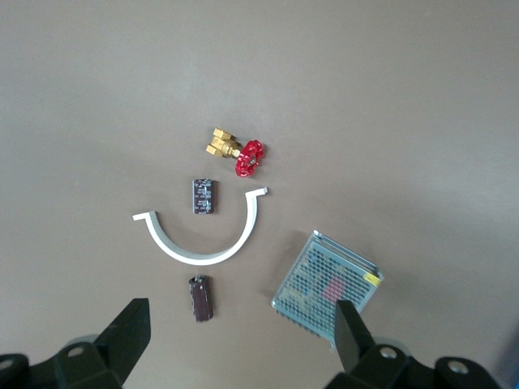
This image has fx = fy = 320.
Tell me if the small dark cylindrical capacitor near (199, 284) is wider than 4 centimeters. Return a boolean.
false
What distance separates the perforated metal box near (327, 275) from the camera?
41.0 centimeters
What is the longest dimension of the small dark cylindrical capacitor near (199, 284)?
6.7 centimeters
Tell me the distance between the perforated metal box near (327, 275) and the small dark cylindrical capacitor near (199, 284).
18.6 centimeters
